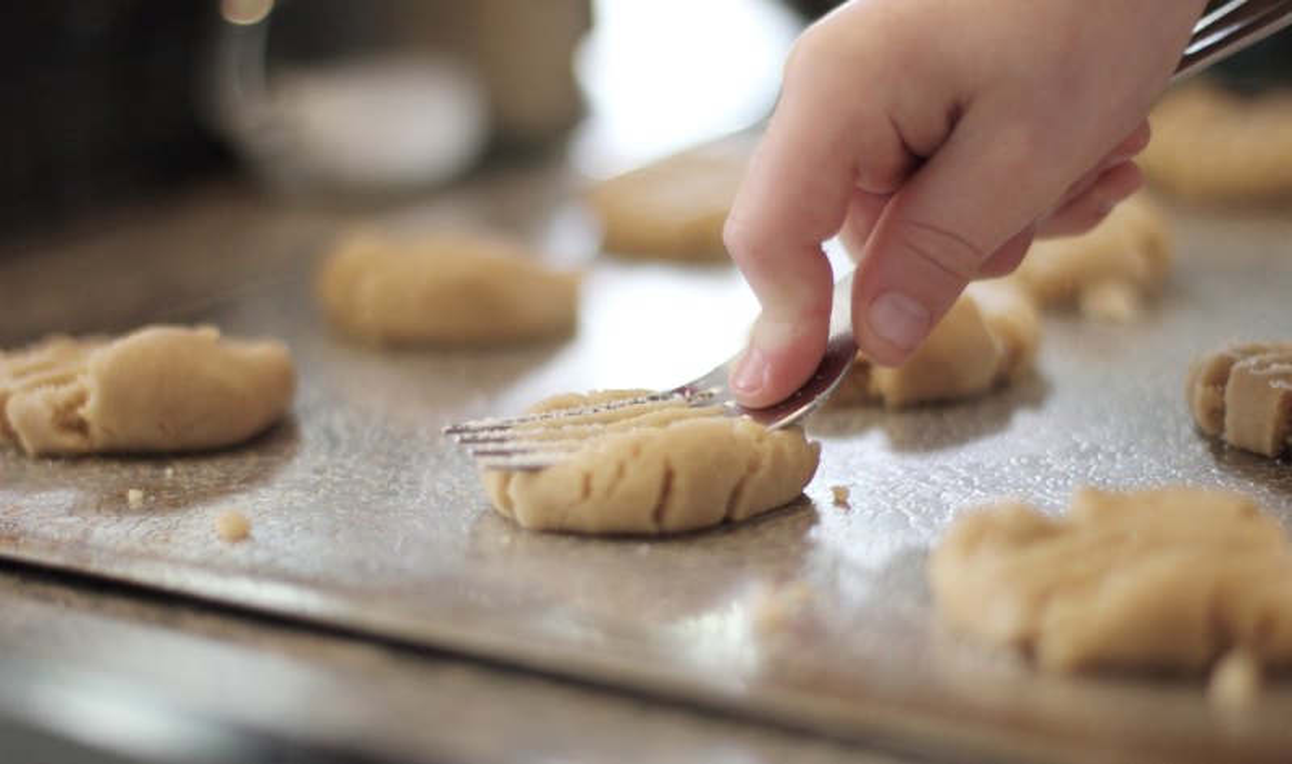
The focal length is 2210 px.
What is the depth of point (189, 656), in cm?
32.2
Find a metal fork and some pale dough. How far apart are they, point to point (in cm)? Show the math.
Metal fork: pixel (693, 394), depth: about 38.4 cm
Pale dough: pixel (658, 472), depth: about 35.1 cm
Difference in the image plane: about 1.4 cm
Depth difference = 38.4 - 35.1 = 3.3 cm
Straight-line distance = sqrt(difference in the image plane^2 + depth difference^2) = sqrt(1.4^2 + 3.3^2) = 3.6 cm
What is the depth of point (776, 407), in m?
0.373
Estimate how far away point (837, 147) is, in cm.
33.9
